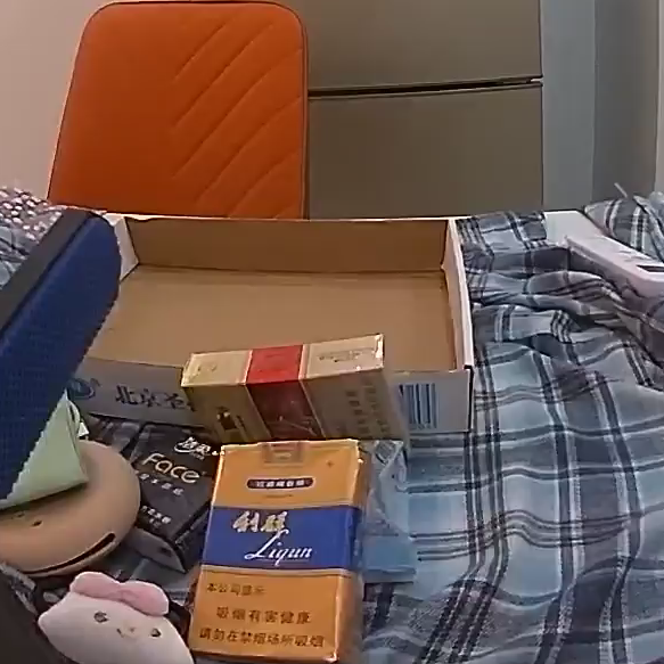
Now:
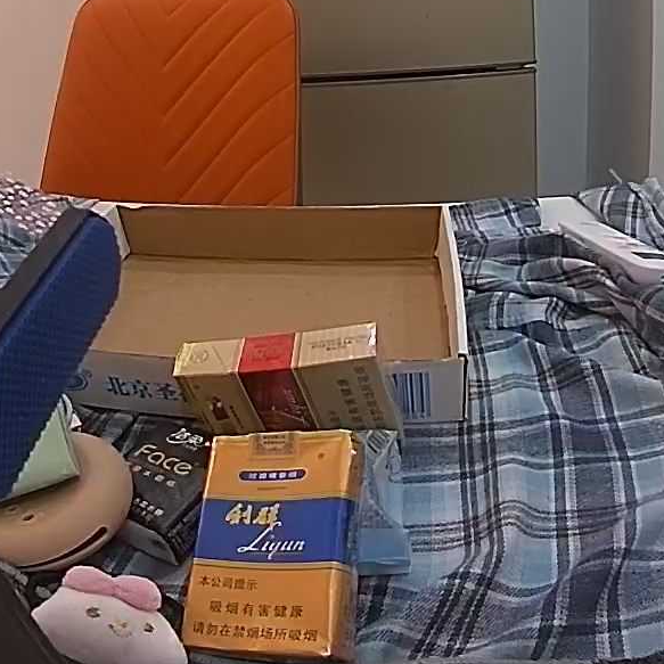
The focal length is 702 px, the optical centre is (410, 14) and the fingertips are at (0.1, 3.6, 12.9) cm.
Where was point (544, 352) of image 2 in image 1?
[550, 364]
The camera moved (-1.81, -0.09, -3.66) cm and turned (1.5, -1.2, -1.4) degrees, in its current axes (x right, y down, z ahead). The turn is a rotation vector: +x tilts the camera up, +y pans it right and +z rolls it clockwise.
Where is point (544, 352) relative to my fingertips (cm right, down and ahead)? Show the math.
Match in image 1: (550, 364)
Lens distortion: large, but it mostly cancels out here
Without the rotation = (550, 364) rotated by (-1.5, 1.2, 1.4) degrees = (558, 392)
Parallax in y = 392 - 352 = 40 px
Pixels from centre = 392 - 14 = 378 px
Depth = (focal length * move down - pixels from centre * move ahead) / parallax = (702 * (-0.09) - 378 * (-3.66)) / 40 = (-63.18 - (-1383.48)) / 40 = 1320.3 / 40 = 33.0 cm
Right of the camera ~ 7.0 cm
Down from the camera ~ 17.6 cm
Offset = (right, down, depth) - fingertips = (7.0, 17.6, 33.0) - (0.1, 3.6, 12.9) = (6.9, 14.0, 20.1) cm
Between the fingers? no
